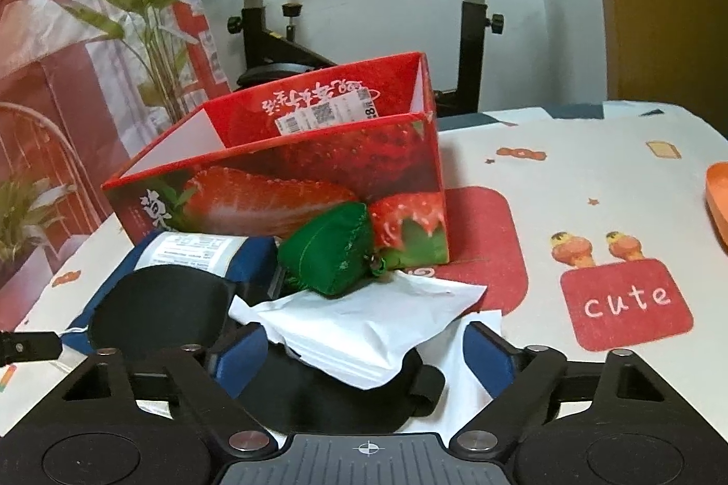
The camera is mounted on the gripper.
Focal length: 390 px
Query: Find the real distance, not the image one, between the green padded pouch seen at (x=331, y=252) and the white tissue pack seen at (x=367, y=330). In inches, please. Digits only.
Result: 2.6
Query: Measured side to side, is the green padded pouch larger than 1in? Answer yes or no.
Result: yes
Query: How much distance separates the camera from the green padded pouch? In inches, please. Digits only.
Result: 9.8
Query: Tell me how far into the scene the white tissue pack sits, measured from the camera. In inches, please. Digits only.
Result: 7.9
